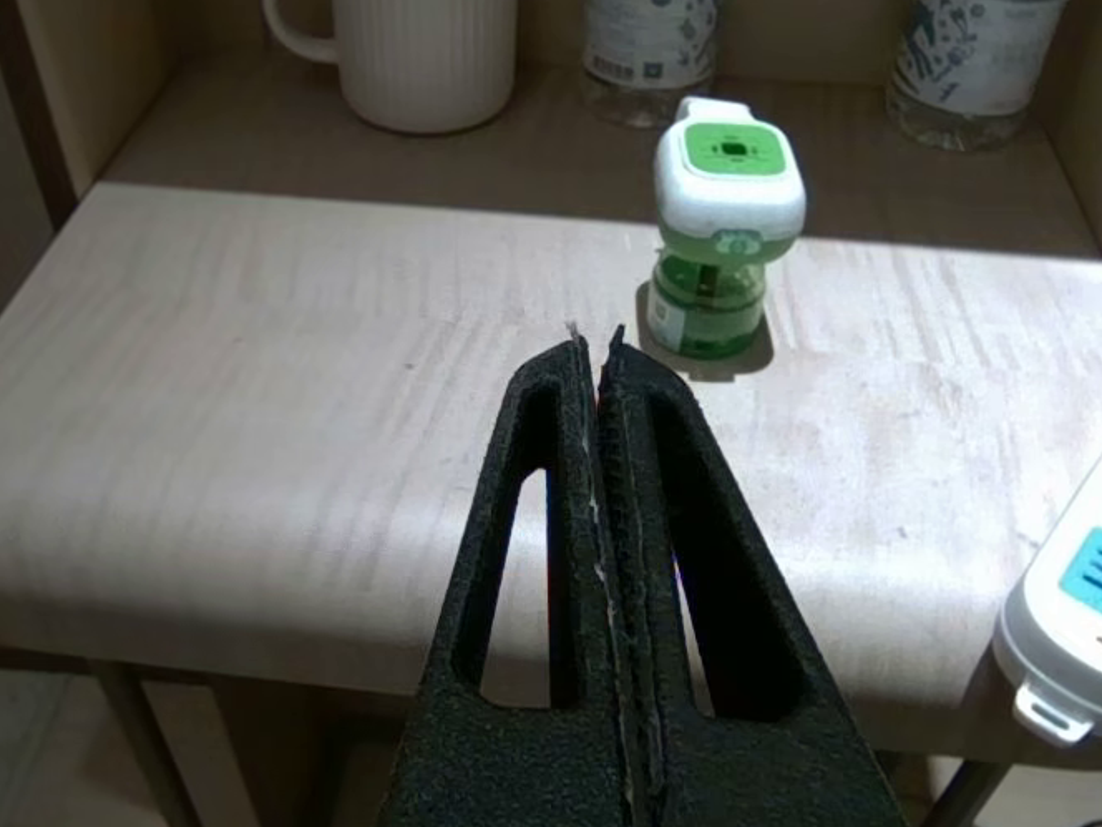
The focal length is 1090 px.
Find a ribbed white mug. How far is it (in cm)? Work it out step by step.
Position in the image: (457, 2)
Edges: (264, 8), (516, 8)
Size in pixels = 516 - 264 = 252 px
True size ~ 12.6 cm
Depth = focal length * true size / size in pixels = 1090 * 12.6 / 252 = 54.5 cm
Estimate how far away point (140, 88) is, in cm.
55.2
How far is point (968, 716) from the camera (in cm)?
35.7
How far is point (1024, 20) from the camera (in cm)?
49.3
